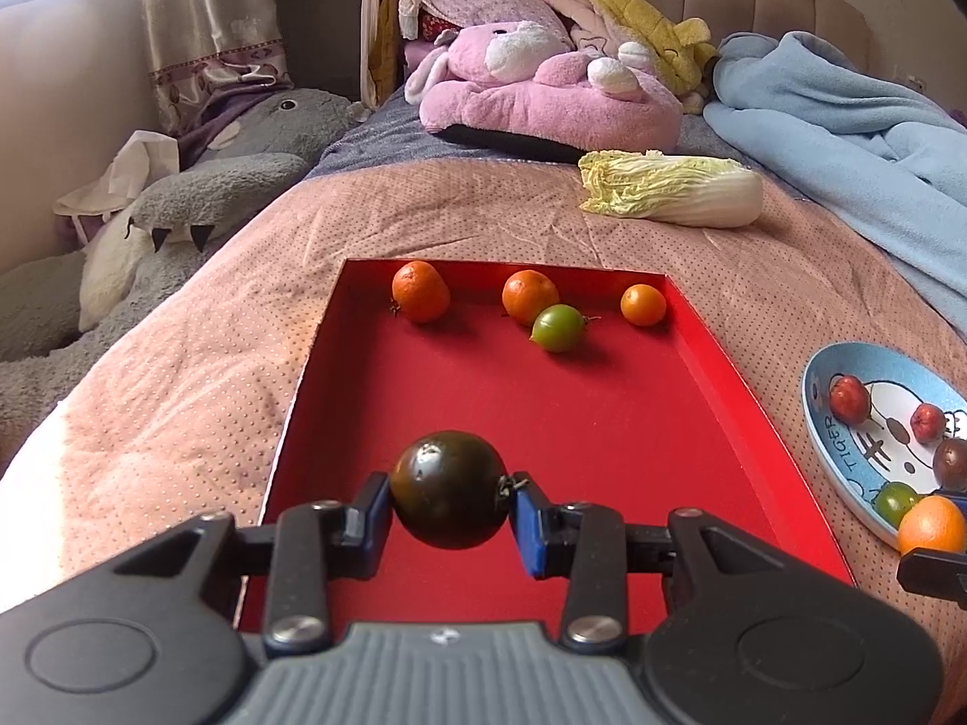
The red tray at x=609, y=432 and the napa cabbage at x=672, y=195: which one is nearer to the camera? The red tray.
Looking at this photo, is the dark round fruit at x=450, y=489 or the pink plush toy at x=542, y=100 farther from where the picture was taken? The pink plush toy.
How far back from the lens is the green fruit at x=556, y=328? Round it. 30 centimeters.
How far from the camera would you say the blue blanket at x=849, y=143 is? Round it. 49 centimeters.
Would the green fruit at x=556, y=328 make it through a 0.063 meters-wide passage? Yes.
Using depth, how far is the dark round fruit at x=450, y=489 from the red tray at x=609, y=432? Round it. 16 centimeters.
